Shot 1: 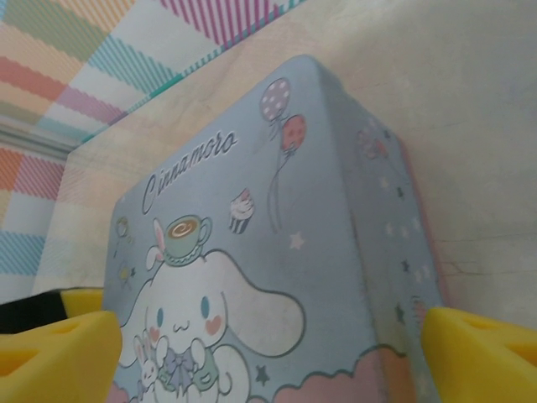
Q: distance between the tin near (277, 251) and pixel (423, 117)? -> ~10.8cm
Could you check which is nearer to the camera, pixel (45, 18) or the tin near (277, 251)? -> the tin near (277, 251)
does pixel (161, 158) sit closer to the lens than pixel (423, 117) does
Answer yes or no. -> no
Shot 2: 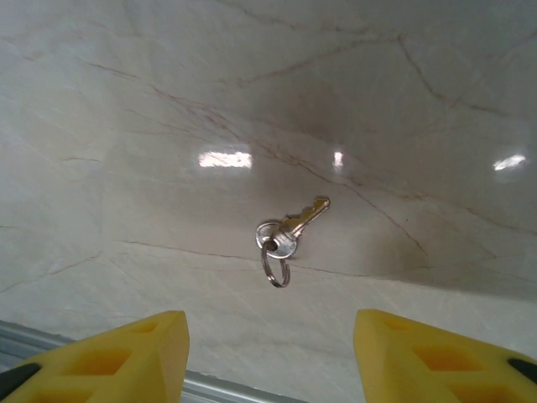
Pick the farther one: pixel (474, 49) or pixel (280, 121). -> pixel (280, 121)
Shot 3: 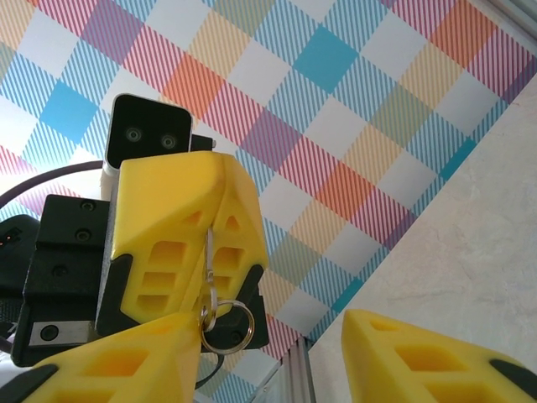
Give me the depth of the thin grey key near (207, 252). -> ~9.7cm
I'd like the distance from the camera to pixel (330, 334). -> ~61.6cm
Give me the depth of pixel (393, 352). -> ~6.9cm
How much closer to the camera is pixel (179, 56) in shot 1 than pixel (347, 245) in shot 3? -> 29.4cm
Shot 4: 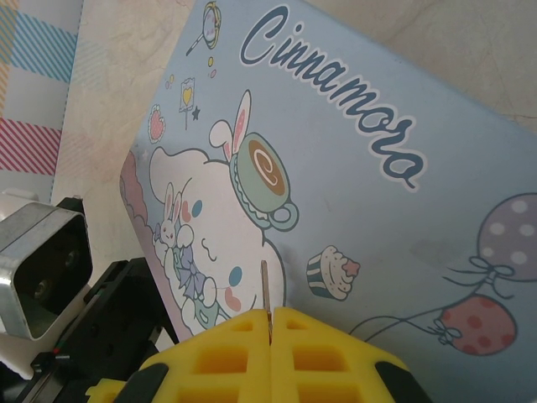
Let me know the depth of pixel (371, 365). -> ~6.2cm
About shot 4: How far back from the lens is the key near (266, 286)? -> ~10.1cm
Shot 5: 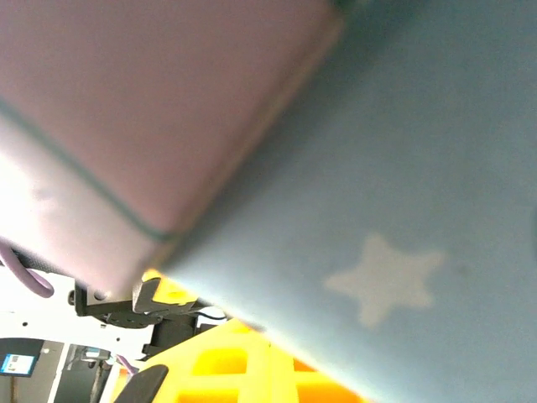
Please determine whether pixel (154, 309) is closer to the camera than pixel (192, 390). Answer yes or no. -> no
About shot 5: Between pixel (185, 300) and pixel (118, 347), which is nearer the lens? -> pixel (185, 300)
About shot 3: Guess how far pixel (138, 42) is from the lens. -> ~59.0cm
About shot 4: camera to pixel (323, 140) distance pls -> ~9.3cm
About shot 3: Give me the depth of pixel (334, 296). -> ~69.5cm
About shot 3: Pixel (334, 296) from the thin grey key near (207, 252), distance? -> ~64.6cm
